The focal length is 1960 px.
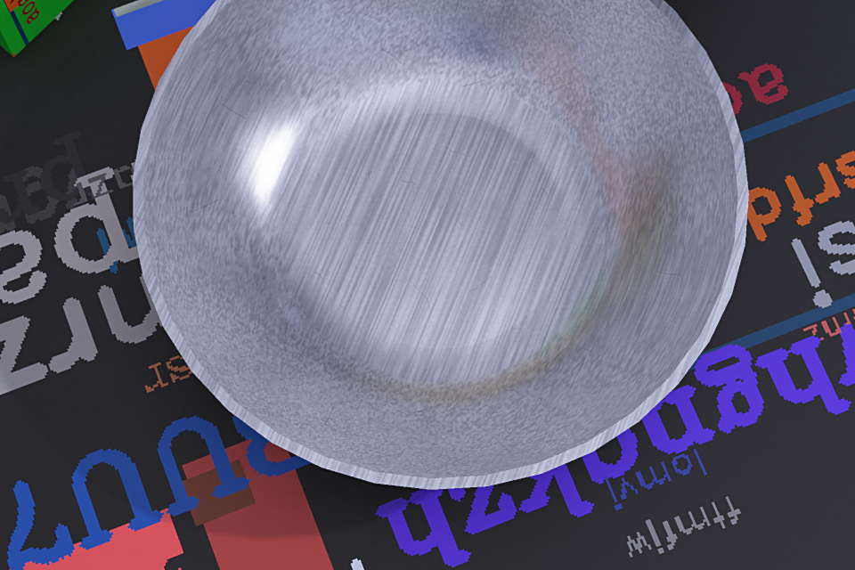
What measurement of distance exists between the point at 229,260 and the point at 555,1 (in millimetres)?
123

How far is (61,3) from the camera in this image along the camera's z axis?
0.60 metres

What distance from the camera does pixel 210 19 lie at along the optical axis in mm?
562

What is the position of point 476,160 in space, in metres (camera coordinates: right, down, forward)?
(0.015, -0.037, 0.587)

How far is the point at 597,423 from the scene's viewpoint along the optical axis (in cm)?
53.2

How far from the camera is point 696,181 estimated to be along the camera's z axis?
0.56 metres

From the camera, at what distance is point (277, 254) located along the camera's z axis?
57.7 centimetres

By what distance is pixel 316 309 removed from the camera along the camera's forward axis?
574 mm

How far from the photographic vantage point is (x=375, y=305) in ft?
1.88

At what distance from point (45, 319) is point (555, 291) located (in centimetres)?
15.0

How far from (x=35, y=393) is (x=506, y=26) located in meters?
0.18

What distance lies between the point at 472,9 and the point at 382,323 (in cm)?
9.9

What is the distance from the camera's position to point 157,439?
1.860 ft

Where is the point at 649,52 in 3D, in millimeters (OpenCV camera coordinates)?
(65, -68, 570)

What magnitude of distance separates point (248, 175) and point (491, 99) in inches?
3.04

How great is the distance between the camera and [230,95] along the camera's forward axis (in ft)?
1.88

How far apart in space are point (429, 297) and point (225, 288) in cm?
6.0

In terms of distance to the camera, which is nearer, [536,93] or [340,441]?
[340,441]

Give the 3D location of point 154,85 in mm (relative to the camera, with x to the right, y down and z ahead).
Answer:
(-84, -61, 600)
